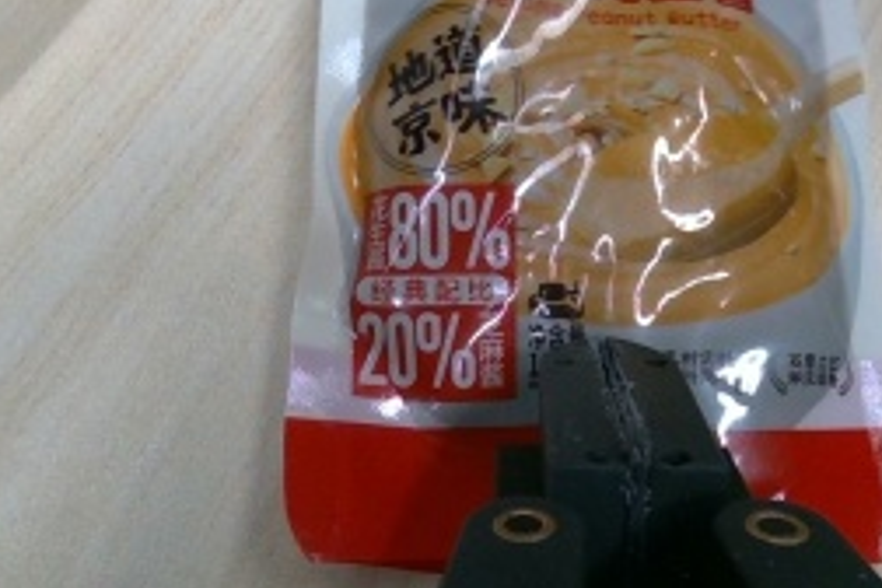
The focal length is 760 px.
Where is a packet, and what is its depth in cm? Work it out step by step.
Location: (589, 117)
Endpoints: (306, 252), (876, 252)
Span in the image = 876 - 306 = 570 px
Physical span: about 9.2 cm
Depth = focal length * physical span / span in the image = 760 * 9.2 / 570 = 12.3 cm
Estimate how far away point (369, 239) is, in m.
0.111
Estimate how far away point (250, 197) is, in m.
0.117
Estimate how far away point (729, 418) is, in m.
0.099
